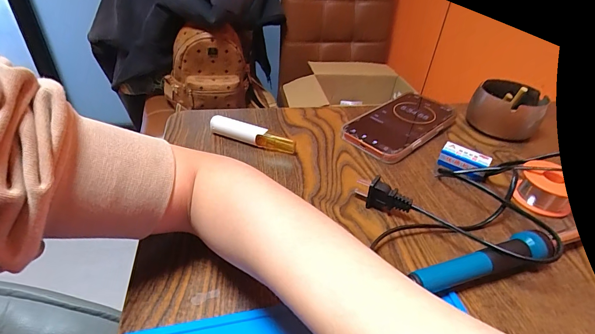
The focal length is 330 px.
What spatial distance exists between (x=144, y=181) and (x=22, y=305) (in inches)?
12.28

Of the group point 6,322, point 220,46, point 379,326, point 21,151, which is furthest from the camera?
point 220,46

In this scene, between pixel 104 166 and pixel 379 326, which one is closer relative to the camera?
pixel 379 326

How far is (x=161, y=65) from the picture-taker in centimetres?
110.0

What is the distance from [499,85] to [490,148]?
10.5 cm

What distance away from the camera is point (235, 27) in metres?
0.985

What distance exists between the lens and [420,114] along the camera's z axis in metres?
0.440

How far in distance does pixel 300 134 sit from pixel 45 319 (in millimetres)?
359

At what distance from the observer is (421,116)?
437 millimetres

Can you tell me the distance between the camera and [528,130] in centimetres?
42.7

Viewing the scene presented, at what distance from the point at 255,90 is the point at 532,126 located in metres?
0.845

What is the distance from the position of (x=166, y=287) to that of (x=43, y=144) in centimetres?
12.8

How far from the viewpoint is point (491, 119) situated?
429 millimetres

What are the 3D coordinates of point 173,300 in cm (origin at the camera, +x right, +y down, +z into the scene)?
(-8.5, 9.2, 22.9)

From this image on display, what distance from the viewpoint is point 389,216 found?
12.25 inches

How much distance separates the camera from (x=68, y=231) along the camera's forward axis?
0.195 meters

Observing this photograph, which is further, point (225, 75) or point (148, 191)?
point (225, 75)

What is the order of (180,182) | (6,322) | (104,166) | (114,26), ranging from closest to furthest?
(104,166), (180,182), (6,322), (114,26)

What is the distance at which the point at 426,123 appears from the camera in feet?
1.413

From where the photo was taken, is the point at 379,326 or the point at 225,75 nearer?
the point at 379,326

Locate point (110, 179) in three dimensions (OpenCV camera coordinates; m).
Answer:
(-0.105, 0.007, 0.187)

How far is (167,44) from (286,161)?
0.865 m

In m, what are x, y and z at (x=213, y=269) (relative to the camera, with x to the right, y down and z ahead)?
(-0.063, 0.077, 0.251)
